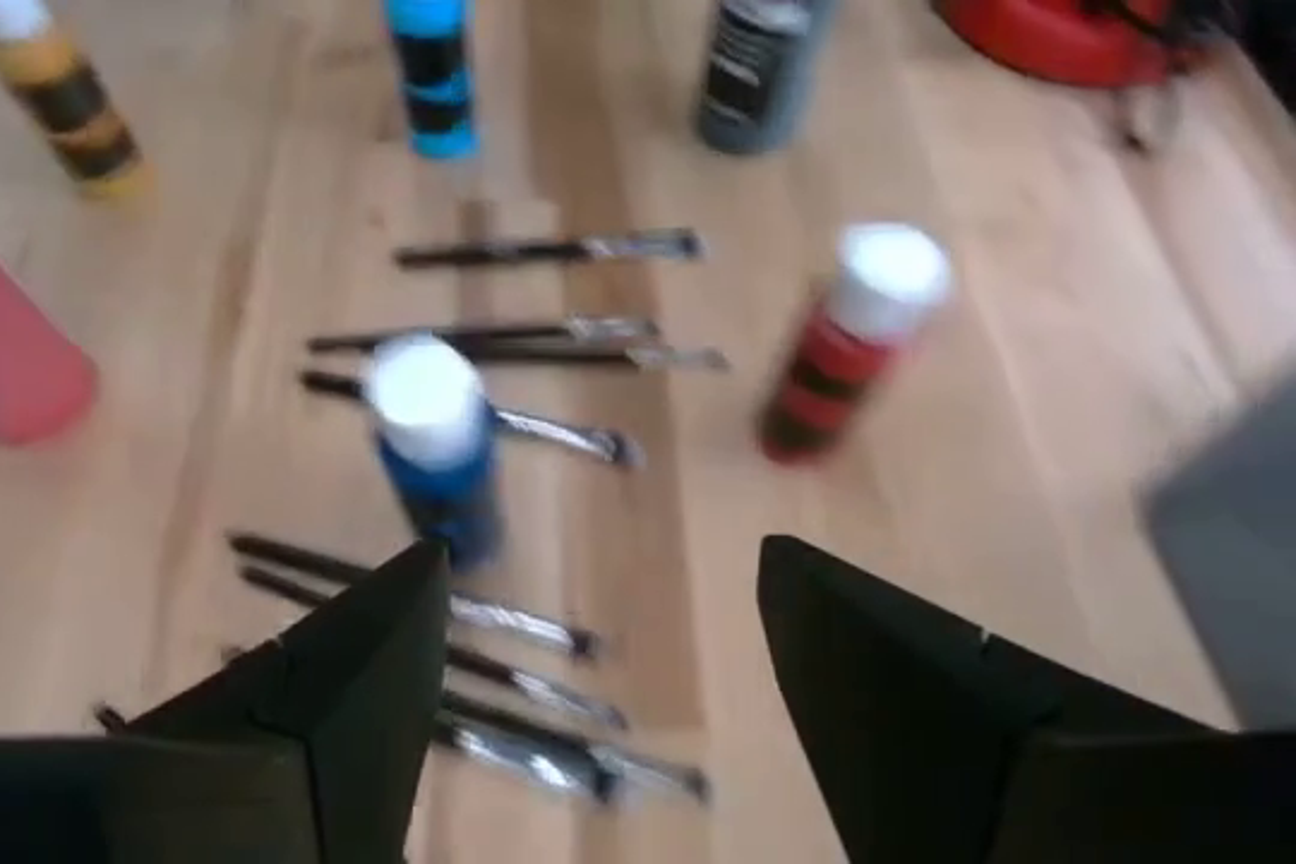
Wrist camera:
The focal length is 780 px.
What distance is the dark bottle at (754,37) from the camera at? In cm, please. 31.7 centimetres.
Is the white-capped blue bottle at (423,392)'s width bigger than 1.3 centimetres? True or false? True.
